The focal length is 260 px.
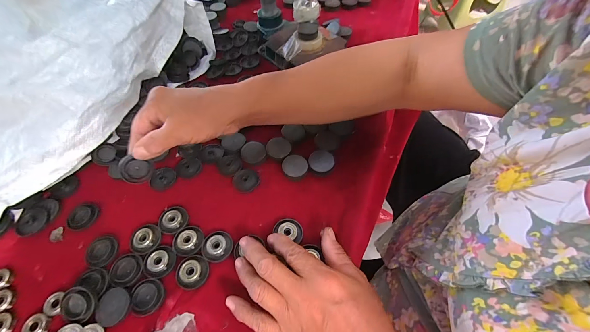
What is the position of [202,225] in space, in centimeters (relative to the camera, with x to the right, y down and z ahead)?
(-11.0, 7.0, 30.7)

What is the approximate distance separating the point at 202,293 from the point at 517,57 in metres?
0.354

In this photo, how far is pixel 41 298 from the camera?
266 mm

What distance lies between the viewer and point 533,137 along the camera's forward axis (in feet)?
0.704

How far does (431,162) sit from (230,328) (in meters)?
0.434

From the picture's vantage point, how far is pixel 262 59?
0.471 metres

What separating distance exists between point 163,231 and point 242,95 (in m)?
0.180

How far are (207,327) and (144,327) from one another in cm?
6.1

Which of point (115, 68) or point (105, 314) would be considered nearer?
point (105, 314)

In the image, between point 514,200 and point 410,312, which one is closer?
point 514,200

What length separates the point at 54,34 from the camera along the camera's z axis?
304 millimetres

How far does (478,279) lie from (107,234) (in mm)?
385

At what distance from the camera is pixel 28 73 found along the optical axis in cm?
29.6

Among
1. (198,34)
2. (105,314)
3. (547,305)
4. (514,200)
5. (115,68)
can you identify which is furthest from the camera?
(198,34)

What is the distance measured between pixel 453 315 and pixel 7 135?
517 millimetres

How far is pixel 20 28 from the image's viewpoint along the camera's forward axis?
0.312 metres

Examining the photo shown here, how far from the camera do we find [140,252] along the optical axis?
285 mm

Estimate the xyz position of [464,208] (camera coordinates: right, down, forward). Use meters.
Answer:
(0.176, 0.044, 0.269)

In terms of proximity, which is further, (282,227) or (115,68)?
(115,68)

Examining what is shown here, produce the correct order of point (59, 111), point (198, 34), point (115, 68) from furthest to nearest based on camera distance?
1. point (198, 34)
2. point (115, 68)
3. point (59, 111)

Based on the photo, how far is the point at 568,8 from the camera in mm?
183

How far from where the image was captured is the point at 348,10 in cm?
55.1

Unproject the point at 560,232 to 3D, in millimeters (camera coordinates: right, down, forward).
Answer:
(184, 46, 179)
